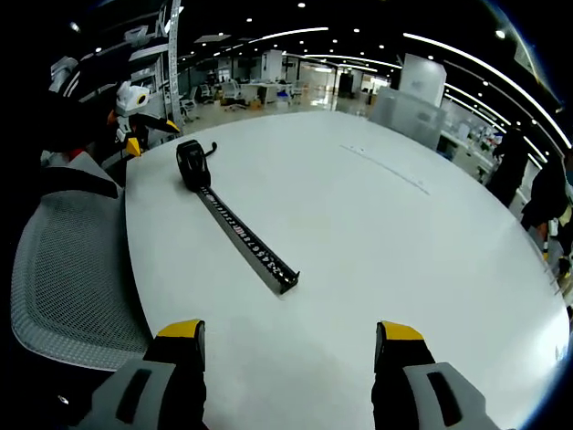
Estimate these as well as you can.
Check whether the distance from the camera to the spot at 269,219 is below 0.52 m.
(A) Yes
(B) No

A

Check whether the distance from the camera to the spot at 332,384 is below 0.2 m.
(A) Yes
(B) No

A

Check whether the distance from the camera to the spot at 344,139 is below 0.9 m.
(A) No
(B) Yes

B

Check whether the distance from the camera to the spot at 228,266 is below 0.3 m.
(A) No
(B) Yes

B

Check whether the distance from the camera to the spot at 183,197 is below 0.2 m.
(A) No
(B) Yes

A

